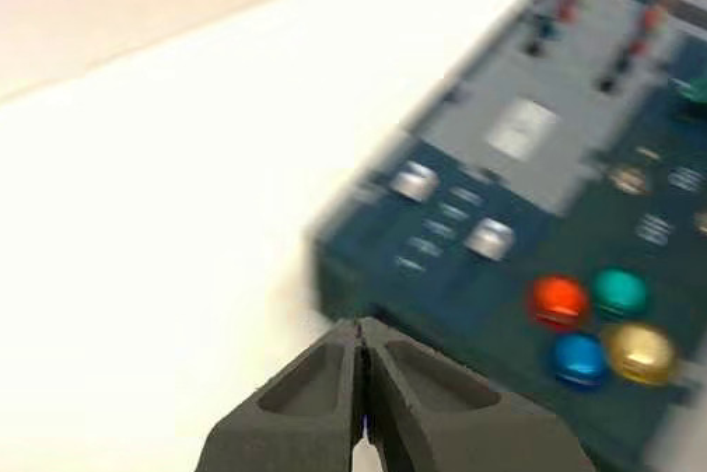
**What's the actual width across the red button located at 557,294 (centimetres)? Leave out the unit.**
2.9

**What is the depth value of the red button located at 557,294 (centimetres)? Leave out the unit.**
32.7

